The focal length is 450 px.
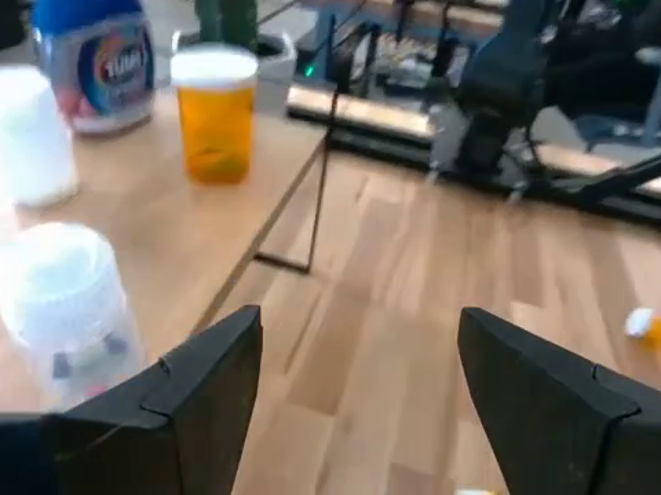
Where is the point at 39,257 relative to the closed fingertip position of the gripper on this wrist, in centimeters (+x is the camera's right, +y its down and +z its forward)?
(-10.0, -1.7, 2.7)

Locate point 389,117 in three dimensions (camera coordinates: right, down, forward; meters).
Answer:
(0.093, -0.206, 0.708)

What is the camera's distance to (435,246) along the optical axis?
0.48 metres

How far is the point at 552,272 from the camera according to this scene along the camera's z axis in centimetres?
47.2

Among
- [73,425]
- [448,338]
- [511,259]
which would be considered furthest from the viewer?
[511,259]

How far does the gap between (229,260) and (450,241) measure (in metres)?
0.33

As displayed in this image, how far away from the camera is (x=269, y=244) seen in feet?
1.49

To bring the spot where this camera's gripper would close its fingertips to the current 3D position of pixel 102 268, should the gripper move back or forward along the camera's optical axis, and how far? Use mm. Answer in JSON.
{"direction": "forward", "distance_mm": 30}

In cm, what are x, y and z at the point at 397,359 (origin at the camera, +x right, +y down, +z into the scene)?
(5.5, 9.2, 36.6)

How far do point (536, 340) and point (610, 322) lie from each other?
41.6cm

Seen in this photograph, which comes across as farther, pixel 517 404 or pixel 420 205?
pixel 420 205

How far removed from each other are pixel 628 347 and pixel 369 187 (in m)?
0.32

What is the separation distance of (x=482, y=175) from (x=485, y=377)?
1.699 feet

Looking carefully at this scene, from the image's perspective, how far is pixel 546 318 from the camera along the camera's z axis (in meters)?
0.42

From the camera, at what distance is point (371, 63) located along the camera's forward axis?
243.6cm

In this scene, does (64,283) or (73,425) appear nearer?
(73,425)

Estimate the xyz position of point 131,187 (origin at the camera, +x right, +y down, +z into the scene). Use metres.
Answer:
(-0.113, -0.034, 0.253)

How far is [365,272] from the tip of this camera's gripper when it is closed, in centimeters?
33.1

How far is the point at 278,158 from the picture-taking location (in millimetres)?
296

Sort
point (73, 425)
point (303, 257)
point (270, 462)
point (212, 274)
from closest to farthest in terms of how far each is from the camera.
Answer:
1. point (73, 425)
2. point (212, 274)
3. point (270, 462)
4. point (303, 257)

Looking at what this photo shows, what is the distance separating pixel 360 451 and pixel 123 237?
0.21 m

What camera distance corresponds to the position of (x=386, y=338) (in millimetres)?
381

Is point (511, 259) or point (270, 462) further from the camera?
point (511, 259)

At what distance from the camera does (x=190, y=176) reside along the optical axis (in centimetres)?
26.8

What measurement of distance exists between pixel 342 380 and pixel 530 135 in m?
0.39

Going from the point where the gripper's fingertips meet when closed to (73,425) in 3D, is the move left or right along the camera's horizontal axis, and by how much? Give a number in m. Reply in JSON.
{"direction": "left", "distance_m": 0.033}

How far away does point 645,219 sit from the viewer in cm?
55.6
